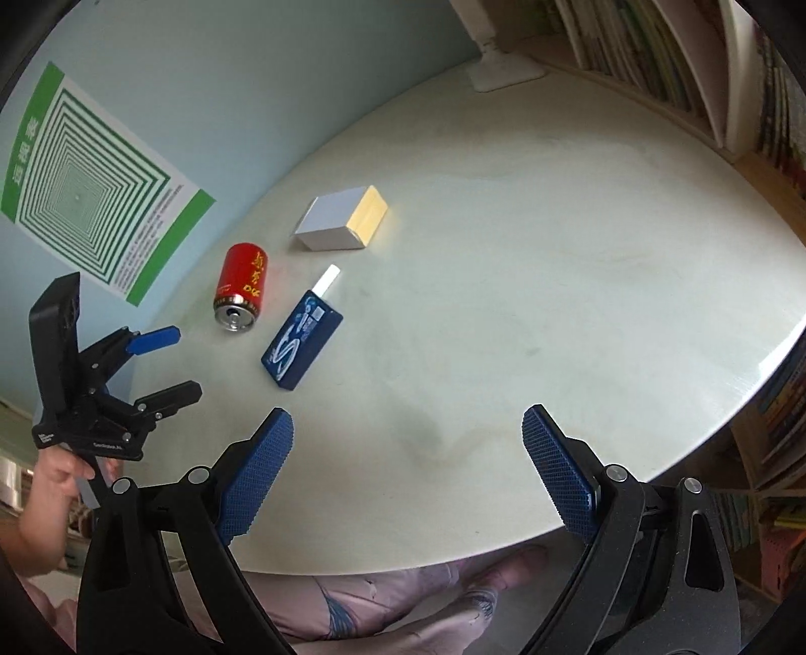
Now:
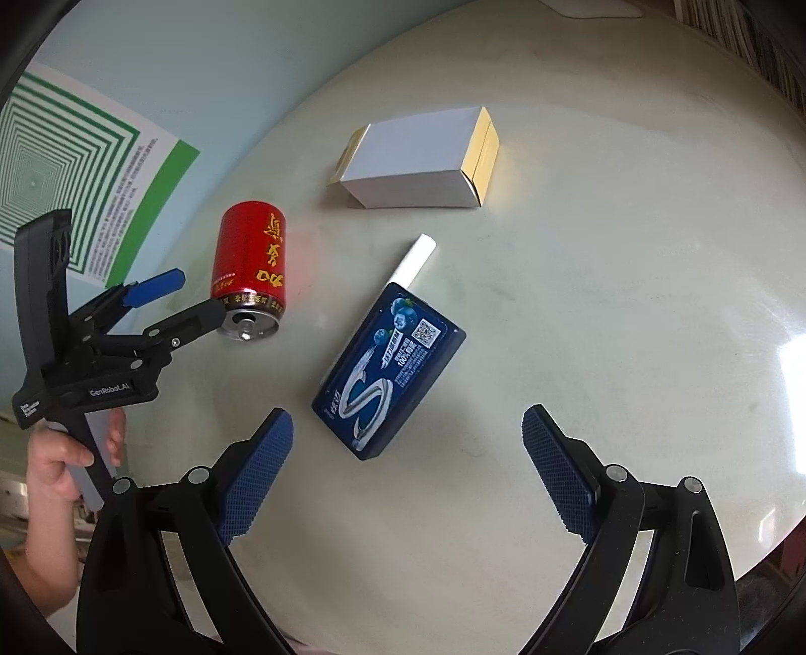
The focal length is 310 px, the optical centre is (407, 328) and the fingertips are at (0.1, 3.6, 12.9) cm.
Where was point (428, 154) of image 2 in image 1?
[336, 217]
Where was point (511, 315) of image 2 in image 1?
[366, 304]
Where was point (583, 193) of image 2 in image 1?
[424, 231]
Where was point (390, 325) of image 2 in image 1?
[303, 311]
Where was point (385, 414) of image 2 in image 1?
[294, 357]
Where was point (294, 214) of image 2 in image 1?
[274, 254]
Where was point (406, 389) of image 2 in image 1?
[304, 343]
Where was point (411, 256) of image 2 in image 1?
[324, 276]
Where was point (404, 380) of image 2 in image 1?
[304, 338]
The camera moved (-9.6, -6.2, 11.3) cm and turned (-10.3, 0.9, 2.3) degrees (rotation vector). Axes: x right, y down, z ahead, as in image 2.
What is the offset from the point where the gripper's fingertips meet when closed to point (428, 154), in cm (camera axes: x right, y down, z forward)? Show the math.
Match in image 1: (336, 217)
Lens distortion: too large to triangulate
Depth: about 16.1 cm
Right of the camera: about 1.2 cm
Down from the camera: about -10.2 cm
Offset = (right, down, depth) - fingertips = (1.2, -10.2, 16.1) - (0.1, 3.6, 12.9) = (1.1, -13.8, 3.2) cm
If I closed now, would that point be between the fingertips? no
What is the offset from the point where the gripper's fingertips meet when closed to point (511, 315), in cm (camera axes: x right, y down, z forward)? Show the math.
Match in image 1: (366, 304)
Lens distortion: small
Without the rotation = (366, 304) rotated by (10.3, -0.9, -2.3) degrees = (358, 248)
Disparity in x = 358 - 511 = -153 px
Pixels from centre = 358 - 407 = -49 px
Depth = (focal length * move right - pixels from centre * move ahead) / disparity = (310 * (-9.6) - (-49) * 11.3) / (-153) = (-2976 - (-553.7)) / (-153) = -2422.3 / (-153) = 15.8 cm
Right of the camera: about 5.6 cm
Down from the camera: about -0.7 cm
Offset = (right, down, depth) - fingertips = (5.6, -0.7, 15.8) - (0.1, 3.6, 12.9) = (5.5, -4.3, 2.9) cm
If I closed now, would that point be between the fingertips? no
